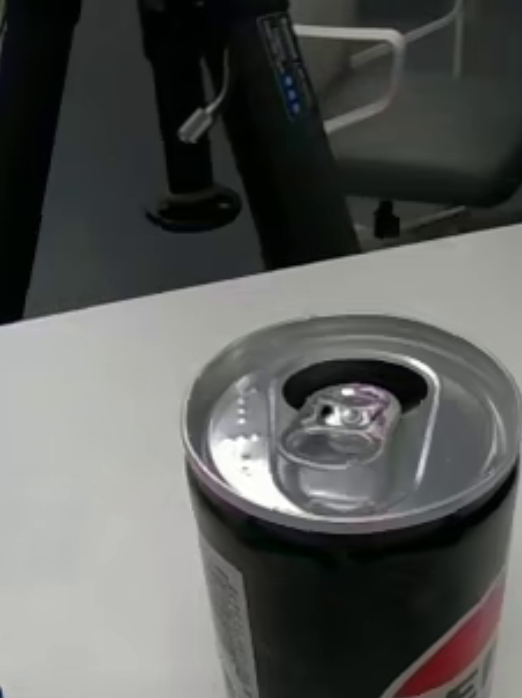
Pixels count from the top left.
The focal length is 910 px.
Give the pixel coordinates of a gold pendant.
I can't answer that: there isn't a gold pendant in the photo.
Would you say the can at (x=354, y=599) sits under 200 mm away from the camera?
yes
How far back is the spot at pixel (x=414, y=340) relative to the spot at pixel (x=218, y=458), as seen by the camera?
Depth difference is 22 mm.
